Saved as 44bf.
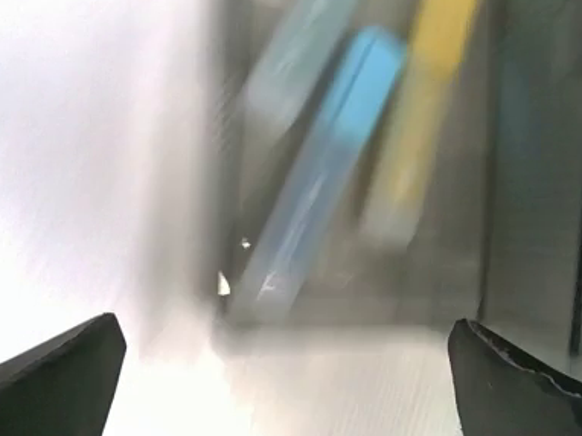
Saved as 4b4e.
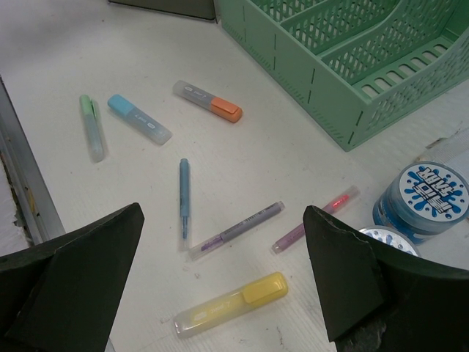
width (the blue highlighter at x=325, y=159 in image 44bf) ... 25mm.
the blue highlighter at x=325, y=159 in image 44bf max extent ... 130mm.
